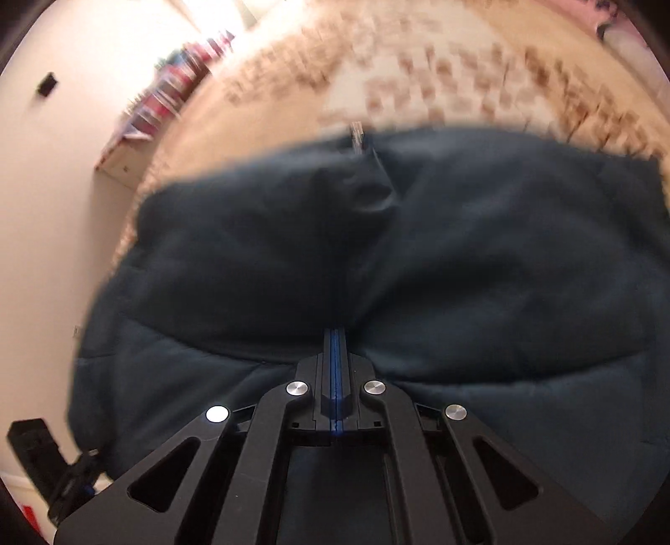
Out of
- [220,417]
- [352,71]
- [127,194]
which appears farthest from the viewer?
[127,194]

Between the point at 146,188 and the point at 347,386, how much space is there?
555 millimetres

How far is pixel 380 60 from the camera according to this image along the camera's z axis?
0.241 metres

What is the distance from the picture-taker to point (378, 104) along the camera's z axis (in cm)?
21.6

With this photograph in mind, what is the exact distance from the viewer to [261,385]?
0.113 meters

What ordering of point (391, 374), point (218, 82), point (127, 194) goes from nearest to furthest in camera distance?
point (391, 374) → point (218, 82) → point (127, 194)

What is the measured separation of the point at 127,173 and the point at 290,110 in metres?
1.404

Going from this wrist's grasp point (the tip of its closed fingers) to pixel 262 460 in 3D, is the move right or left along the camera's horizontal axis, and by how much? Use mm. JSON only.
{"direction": "left", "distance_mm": 17}

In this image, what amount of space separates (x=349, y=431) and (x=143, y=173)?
1.531 metres

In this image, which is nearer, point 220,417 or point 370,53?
point 220,417

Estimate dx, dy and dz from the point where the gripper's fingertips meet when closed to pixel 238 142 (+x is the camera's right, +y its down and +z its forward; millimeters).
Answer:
(-122, -207, 157)

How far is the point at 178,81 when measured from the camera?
93.8 centimetres

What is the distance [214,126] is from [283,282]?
0.371 m

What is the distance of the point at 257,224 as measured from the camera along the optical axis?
129mm

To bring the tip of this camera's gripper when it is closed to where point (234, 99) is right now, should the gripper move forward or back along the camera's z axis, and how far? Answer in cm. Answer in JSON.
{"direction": "forward", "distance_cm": 22.3}

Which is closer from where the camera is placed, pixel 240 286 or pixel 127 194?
pixel 240 286

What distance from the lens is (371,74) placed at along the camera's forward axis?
0.778 feet

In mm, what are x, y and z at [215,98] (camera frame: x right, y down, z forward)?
(-241, -363, 399)

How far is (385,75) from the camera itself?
0.228 m

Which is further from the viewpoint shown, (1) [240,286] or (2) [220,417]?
(1) [240,286]

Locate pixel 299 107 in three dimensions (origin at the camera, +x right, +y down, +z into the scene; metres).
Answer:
(-0.041, -0.201, 0.262)

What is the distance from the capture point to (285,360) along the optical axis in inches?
4.83

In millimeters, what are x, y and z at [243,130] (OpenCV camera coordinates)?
(-121, -195, 294)

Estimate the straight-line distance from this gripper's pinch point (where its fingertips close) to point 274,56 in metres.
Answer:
0.546

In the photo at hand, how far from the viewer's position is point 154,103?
85.9 centimetres

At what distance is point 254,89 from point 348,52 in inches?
6.49

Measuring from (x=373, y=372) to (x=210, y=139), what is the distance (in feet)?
1.302
